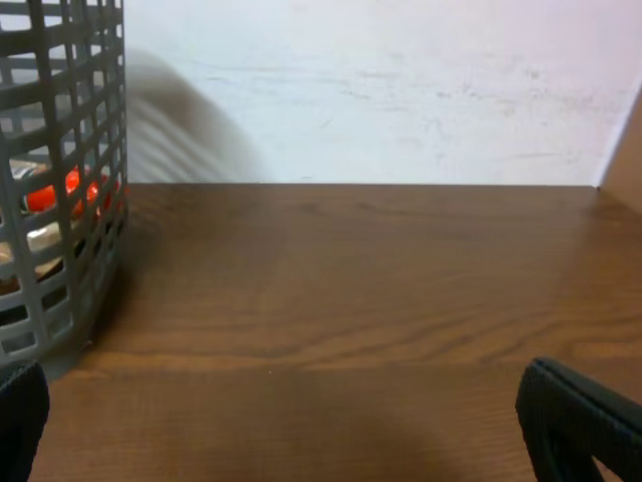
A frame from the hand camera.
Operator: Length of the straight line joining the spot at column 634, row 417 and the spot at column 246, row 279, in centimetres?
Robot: 37.5
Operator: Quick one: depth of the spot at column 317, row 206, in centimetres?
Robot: 57.5
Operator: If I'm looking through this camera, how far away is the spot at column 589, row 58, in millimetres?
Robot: 607
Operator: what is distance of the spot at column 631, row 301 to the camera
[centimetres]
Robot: 44.3
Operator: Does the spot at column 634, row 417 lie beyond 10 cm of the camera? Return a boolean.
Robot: False
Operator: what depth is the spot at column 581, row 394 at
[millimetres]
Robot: 78
